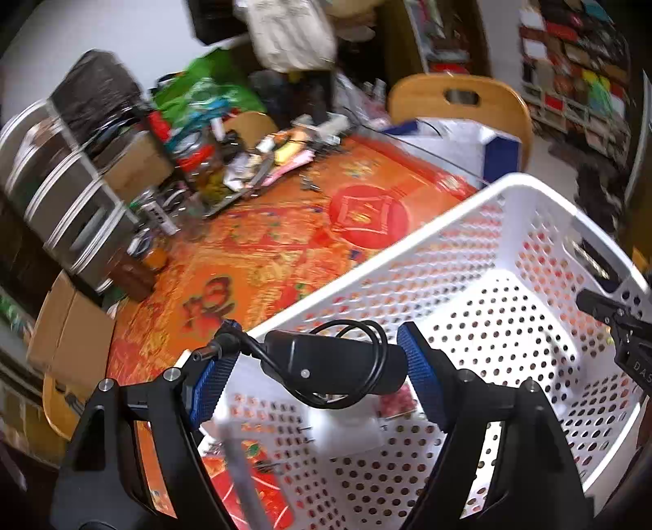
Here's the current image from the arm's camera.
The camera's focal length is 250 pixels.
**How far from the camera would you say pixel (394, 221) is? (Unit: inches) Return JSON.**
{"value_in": 15.1}

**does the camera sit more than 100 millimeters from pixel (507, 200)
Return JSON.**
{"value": true}

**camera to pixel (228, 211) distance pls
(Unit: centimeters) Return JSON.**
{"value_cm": 59.7}

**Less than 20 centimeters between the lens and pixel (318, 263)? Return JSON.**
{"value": false}

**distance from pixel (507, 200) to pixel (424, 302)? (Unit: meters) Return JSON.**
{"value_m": 0.130}

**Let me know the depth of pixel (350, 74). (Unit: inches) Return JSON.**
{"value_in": 29.3}

